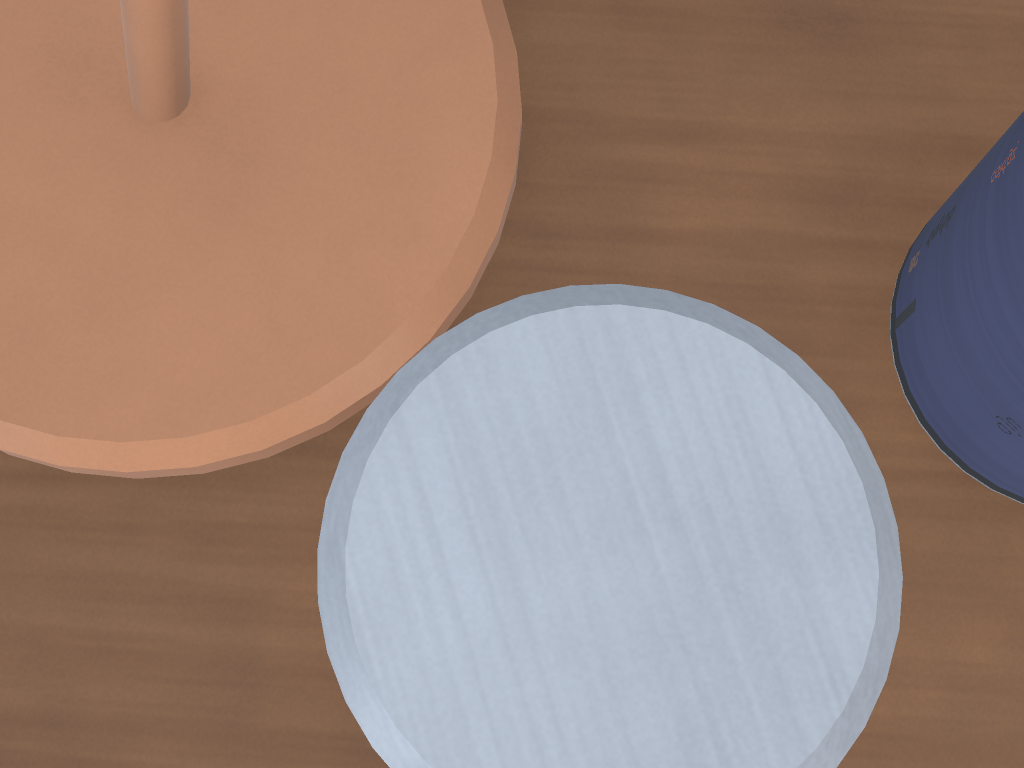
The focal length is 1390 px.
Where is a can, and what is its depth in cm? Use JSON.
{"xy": [609, 546], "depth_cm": 17.2}
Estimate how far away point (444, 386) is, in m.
0.177
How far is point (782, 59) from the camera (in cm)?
30.6
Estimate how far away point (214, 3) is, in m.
0.289
